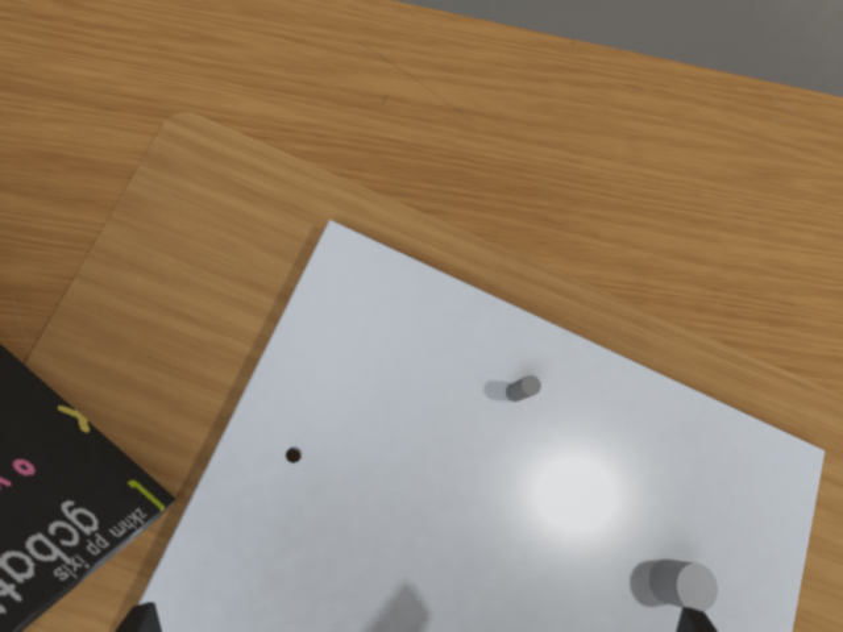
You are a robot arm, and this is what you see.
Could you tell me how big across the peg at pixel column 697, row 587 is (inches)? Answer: 0.5 in
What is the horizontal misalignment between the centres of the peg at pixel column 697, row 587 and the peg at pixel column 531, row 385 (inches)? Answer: 2.9 in
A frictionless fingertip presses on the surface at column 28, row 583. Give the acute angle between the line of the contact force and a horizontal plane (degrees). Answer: 27 deg
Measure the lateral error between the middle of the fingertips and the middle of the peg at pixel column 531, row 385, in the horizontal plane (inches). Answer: 2.8 in
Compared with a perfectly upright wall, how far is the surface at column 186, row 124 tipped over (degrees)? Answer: 90 deg
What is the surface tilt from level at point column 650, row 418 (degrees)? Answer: 0 deg
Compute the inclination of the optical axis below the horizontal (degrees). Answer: 70 deg
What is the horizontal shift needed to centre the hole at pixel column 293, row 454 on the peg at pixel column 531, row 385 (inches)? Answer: 2.8 in
